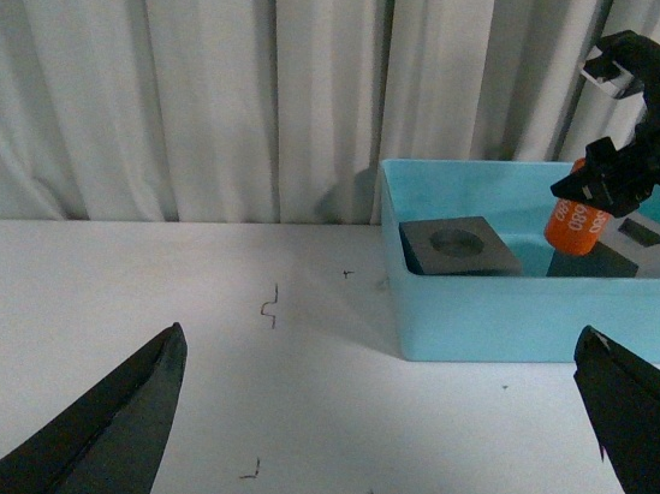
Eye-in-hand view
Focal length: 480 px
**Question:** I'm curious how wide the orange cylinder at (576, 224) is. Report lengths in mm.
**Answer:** 42 mm

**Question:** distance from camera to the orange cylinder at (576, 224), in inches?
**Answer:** 16.8 in

